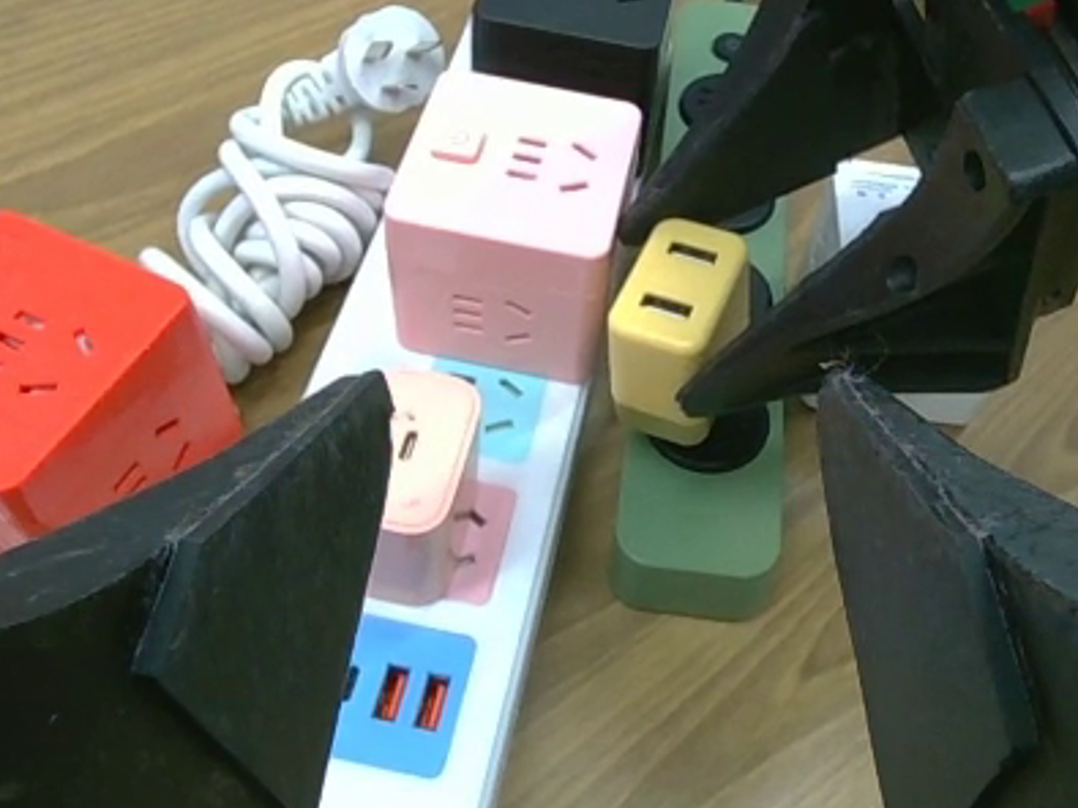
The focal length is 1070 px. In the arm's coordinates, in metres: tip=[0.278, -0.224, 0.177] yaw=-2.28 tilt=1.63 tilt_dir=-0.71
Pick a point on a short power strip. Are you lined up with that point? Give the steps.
Short power strip: at (694, 550)
Going straight down, the gripper lands at: (554, 776)
Offset right in the image ≈ 0.033 m
Offset up in the image ≈ 0.049 m
Image right, in the arm's axes = (cos(yaw), sin(yaw)) = (cos(-2.28), sin(-2.28)) = (-0.651, -0.759)
Image up, in the arm's axes = (-sin(yaw), cos(yaw)) = (0.759, -0.651)
Move = offset right * image right + offset up * image up = 0.033 * (-0.651, -0.759) + 0.049 * (0.759, -0.651) = (0.016, -0.057) m
Goal = tip + move = (0.278, -0.224) + (0.016, -0.057) = (0.294, -0.281) m
Distance to move = sqrt(0.016^2 + (-0.057)^2) = 0.059 m
Lined up (within 0.02 m)? 0.059 >= 0.02, so no
